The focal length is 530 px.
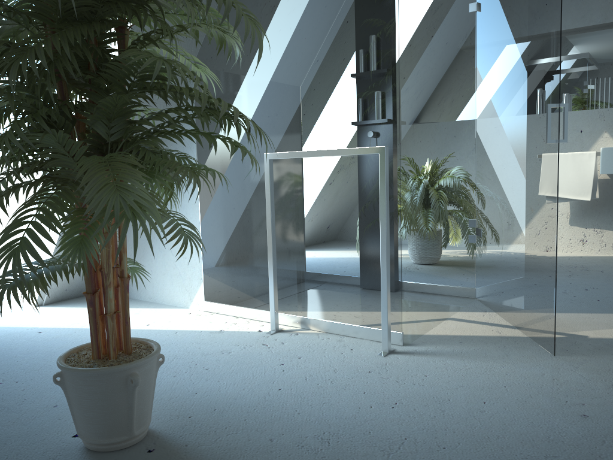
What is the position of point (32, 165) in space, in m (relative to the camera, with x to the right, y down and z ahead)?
(-0.74, -0.17, 1.43)

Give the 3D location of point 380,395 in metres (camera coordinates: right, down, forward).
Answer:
(0.25, 0.56, 1.82)

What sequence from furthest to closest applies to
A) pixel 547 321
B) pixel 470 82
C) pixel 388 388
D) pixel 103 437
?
pixel 470 82
pixel 547 321
pixel 388 388
pixel 103 437

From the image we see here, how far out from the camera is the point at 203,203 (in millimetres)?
2939

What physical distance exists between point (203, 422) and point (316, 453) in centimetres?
40

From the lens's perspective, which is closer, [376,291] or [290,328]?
[376,291]

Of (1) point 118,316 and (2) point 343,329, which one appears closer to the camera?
(1) point 118,316

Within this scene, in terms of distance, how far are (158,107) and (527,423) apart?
7.68 ft

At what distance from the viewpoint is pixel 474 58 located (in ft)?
9.83

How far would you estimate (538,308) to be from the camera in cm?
227

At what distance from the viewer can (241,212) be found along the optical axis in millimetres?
2783

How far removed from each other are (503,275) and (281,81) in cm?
147

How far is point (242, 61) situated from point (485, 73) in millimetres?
1295

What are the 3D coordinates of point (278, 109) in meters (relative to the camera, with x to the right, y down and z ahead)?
(-0.13, -0.58, 2.57)

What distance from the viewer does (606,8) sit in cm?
433

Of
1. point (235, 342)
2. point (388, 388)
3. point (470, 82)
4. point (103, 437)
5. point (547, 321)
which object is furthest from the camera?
point (470, 82)

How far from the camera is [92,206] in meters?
1.06

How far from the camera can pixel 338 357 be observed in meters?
2.20

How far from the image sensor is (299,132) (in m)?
2.52

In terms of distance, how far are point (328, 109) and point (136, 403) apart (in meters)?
1.50

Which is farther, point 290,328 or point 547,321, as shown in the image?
point 290,328

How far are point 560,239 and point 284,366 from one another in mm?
3523

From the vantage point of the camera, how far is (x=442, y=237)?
3.21 meters
